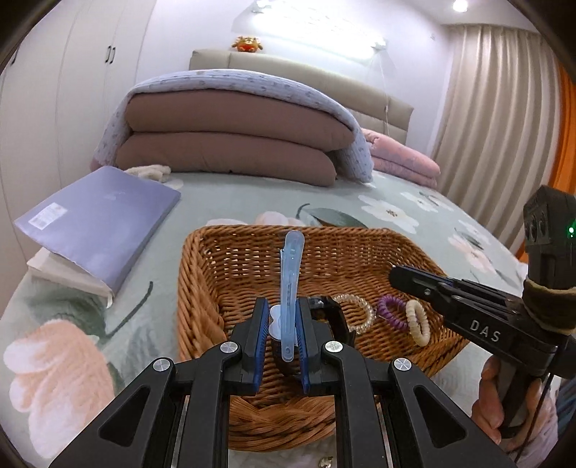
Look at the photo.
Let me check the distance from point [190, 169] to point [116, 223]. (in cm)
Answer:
Close to 31.3cm.
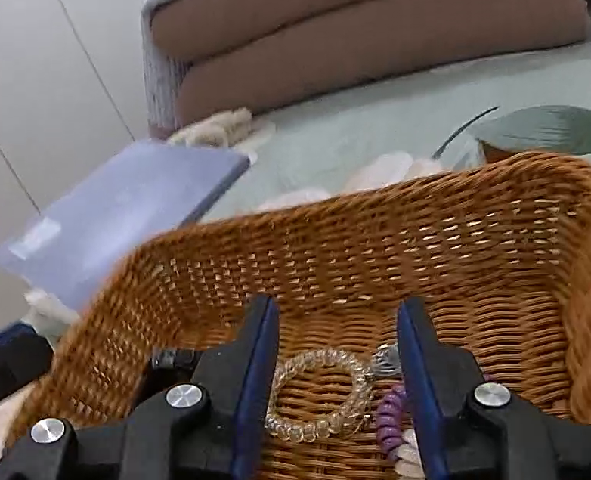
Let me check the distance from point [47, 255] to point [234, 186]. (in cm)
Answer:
Close to 21.1cm.
